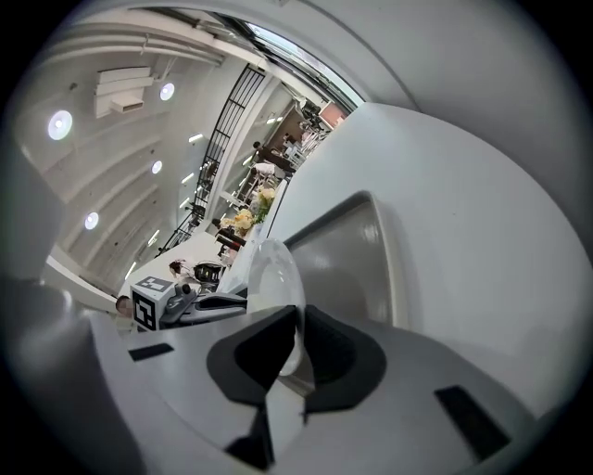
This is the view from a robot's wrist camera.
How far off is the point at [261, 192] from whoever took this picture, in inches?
Approx. 33.1in.
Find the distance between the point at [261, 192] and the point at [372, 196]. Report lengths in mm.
Approx. 805mm.
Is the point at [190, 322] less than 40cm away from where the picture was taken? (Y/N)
Y.
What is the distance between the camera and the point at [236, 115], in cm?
Approx. 359.8cm.
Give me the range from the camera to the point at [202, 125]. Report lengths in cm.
Approx. 352.9cm.
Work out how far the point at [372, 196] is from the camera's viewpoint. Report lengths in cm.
Approx. 14.4cm.
